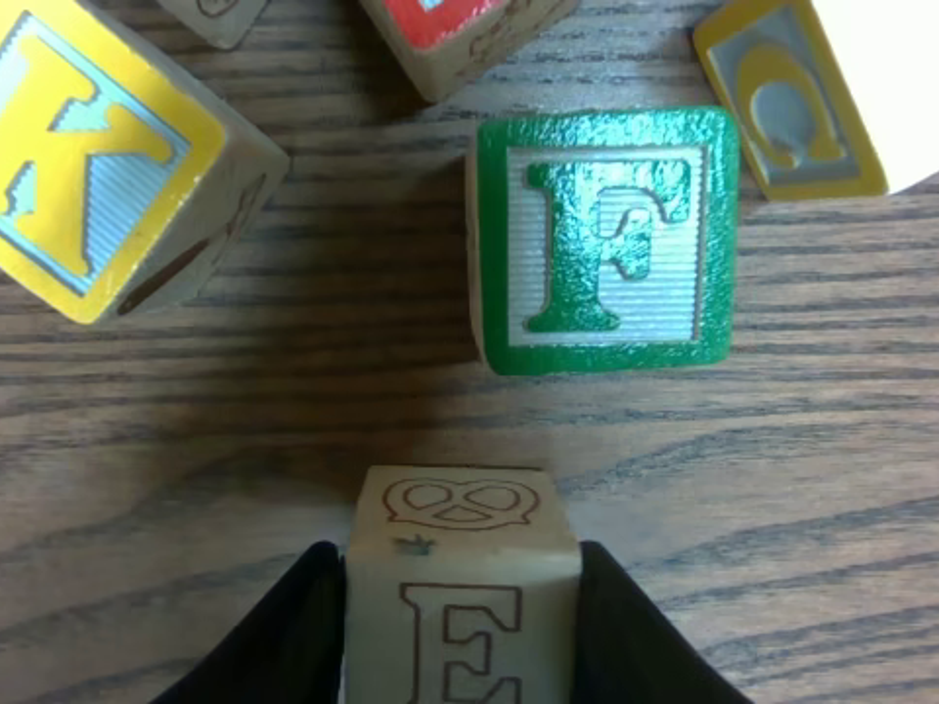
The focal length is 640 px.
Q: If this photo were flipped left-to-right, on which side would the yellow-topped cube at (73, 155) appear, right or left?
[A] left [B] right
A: B
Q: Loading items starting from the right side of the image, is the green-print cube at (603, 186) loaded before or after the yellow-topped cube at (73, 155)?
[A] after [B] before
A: B
